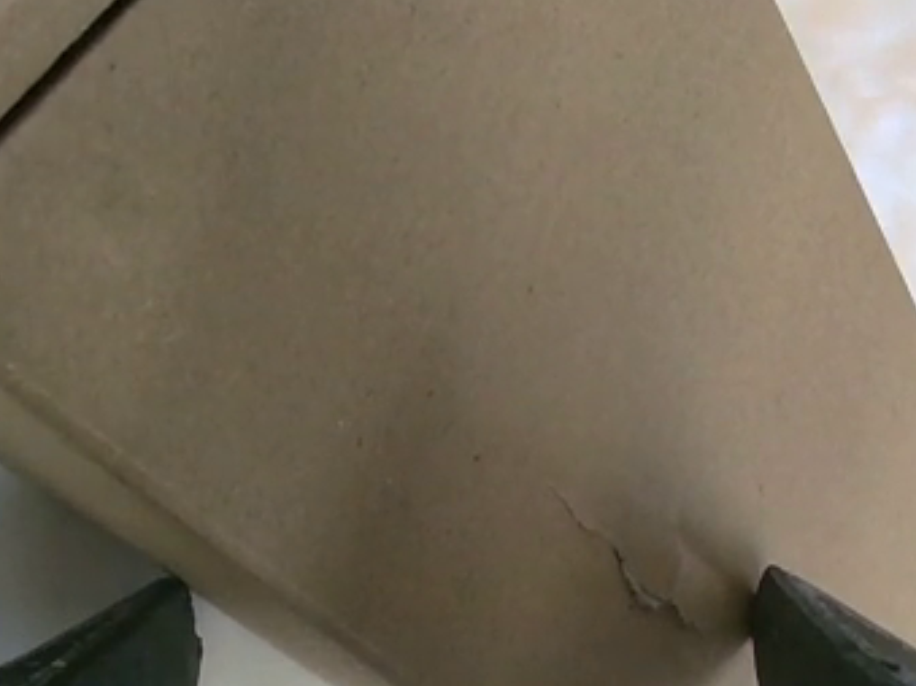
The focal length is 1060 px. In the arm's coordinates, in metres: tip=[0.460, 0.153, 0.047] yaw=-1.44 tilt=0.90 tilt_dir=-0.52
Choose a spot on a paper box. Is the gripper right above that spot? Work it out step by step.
Paper box: at (366, 206)
Spot straight below the gripper: (473, 595)
Error right in the picture ≈ -0.029 m
Error up in the picture ≈ 0.052 m
Picture right, in the arm's axes = (cos(yaw), sin(yaw)) = (cos(-1.44), sin(-1.44)) = (0.130, -0.991)
Picture up, in the arm's axes = (-sin(yaw), cos(yaw)) = (0.991, 0.130)
Move = error right * picture right + error up * picture up = -0.029 * (0.130, -0.991) + 0.052 * (0.991, 0.130) = (0.048, 0.035) m
New position = tip + move = (0.460, 0.153) + (0.048, 0.035) = (0.508, 0.188) m
Length of the move = sqrt(0.048^2 + 0.035^2) = 0.059 m
Lined up (within 0.02 m)? 0.059 >= 0.02, so no
